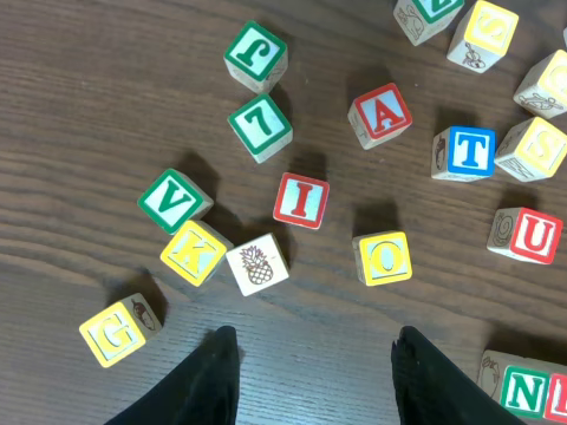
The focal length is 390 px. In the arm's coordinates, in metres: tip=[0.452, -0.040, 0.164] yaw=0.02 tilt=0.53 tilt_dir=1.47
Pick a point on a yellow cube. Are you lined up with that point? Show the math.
Yellow cube: at (196, 249)
Where the gripper would land: (293, 278)
Error right in the picture ≈ -0.060 m
Error up in the picture ≈ 0.020 m
Picture right, in the arm's axes = (cos(yaw), sin(yaw)) = (cos(0.02), sin(0.02)) = (1.000, 0.020)
Picture up, in the arm's axes = (-sin(yaw), cos(yaw)) = (-0.020, 1.000)
Move = error right × picture right + error up × picture up = -0.060 × (1.000, 0.020) + 0.020 × (-0.020, 1.000) = (-0.060, 0.019) m
Goal = tip + move = (0.452, -0.040) + (-0.060, 0.019) = (0.392, -0.021) m
Distance to move = √((-0.060)² + 0.019²) = 0.063 m
Lined up (within 0.02 m)? 0.063 ≥ 0.02, so no
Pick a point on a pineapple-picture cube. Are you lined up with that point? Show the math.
Pineapple-picture cube: at (256, 260)
Where the gripper would land: (293, 278)
Error right in the picture ≈ -0.024 m
Error up in the picture ≈ 0.014 m
Picture right, in the arm's axes = (cos(yaw), sin(yaw)) = (cos(0.02), sin(0.02)) = (1.000, 0.020)
Picture up, in the arm's axes = (-sin(yaw), cos(yaw)) = (-0.020, 1.000)
Move = error right × picture right + error up × picture up = -0.024 × (1.000, 0.020) + 0.014 × (-0.020, 1.000) = (-0.024, 0.014) m
Goal = tip + move = (0.452, -0.040) + (-0.024, 0.014) = (0.428, -0.026) m
Distance to move = √((-0.024)² + 0.014²) = 0.028 m
Lined up (within 0.02 m)? 0.028 ≥ 0.02, so no
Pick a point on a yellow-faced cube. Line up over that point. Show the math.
Yellow-faced cube: at (125, 325)
Where the gripper would land: (293, 278)
Error right in the picture ≈ -0.102 m
Error up in the picture ≈ -0.025 m
Picture right, in the arm's axes = (cos(yaw), sin(yaw)) = (cos(0.02), sin(0.02)) = (1.000, 0.020)
Picture up, in the arm's axes = (-sin(yaw), cos(yaw)) = (-0.020, 1.000)
Move = error right × picture right + error up × picture up = -0.102 × (1.000, 0.020) + (-0.025) × (-0.020, 1.000) = (-0.101, -0.027) m
Goal = tip + move = (0.452, -0.040) + (-0.101, -0.027) = (0.351, -0.067) m
Distance to move = √((-0.101)² + (-0.027)²) = 0.105 m
Already lined up (within 0.02 m)? 0.105 ≥ 0.02, so no
